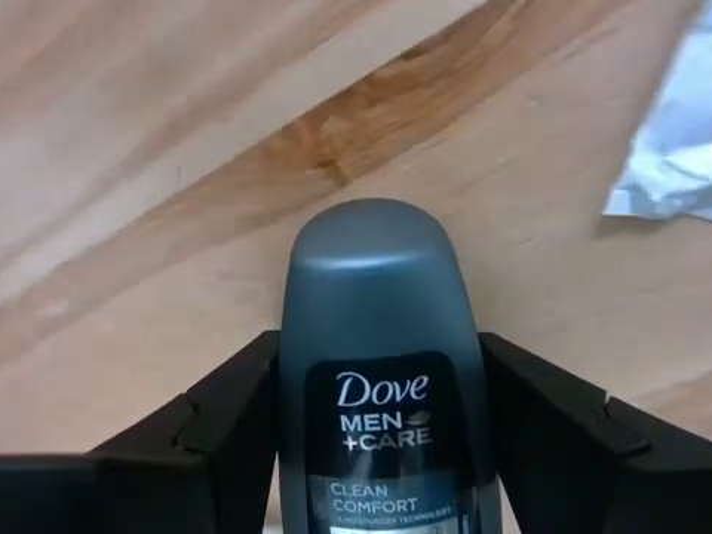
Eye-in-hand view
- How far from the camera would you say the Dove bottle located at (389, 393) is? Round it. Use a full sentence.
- As far as I can tell, the Dove bottle located at (389, 393) is 0.08 m from the camera.
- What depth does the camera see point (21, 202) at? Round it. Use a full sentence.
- In this image, the depth of point (21, 202) is roughly 0.09 m.
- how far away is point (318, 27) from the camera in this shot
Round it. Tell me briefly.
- Point (318, 27) appears at a camera distance of 0.08 m.
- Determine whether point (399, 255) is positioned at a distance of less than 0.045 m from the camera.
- No.
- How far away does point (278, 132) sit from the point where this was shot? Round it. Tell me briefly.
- The z-distance from the camera to point (278, 132) is 0.09 m.
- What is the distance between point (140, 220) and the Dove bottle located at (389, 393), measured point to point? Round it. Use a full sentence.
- Point (140, 220) and the Dove bottle located at (389, 393) are 0.06 m apart.
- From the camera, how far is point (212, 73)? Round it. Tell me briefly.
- Point (212, 73) has a depth from the camera of 0.08 m.
